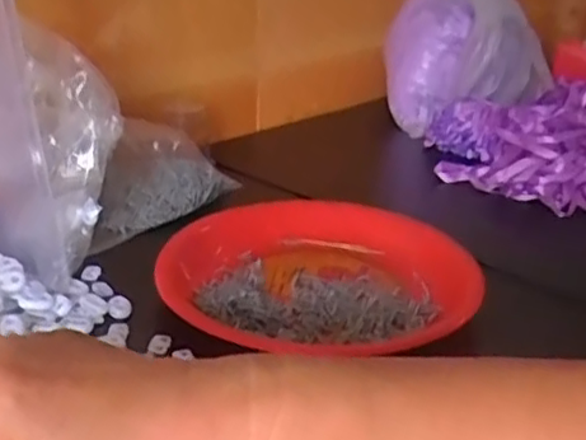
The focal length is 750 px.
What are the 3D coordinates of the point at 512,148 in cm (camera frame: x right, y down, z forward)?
(23.6, -7.7, 79.4)

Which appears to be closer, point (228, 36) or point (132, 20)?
point (228, 36)

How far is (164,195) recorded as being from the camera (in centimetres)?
65.1

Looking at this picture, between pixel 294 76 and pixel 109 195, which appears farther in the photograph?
pixel 294 76

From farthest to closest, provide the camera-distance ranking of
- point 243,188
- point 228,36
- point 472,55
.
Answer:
point 228,36
point 472,55
point 243,188

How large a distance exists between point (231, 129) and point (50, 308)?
2.247 ft

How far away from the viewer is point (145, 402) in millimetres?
259

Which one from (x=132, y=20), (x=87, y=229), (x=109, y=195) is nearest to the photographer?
(x=87, y=229)

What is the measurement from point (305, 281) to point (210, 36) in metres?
0.591

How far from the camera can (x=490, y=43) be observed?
866mm

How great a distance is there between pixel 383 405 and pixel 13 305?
1.024 ft

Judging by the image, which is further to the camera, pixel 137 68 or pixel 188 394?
pixel 137 68

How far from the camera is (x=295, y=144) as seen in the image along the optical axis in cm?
89.0

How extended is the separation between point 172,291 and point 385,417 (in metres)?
0.246

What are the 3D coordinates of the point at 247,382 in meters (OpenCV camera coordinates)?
(-0.017, 0.060, 0.274)

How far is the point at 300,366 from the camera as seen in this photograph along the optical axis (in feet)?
0.933

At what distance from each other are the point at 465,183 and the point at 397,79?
0.213 metres

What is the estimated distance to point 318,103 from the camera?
37.90 inches

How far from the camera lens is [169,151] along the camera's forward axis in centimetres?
69.3

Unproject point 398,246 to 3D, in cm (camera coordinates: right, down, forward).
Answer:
(8.5, 2.1, 59.7)

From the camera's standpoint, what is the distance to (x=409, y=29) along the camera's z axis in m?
0.895

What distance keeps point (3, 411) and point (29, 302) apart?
0.276 metres

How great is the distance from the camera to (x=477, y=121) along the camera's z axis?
828 millimetres
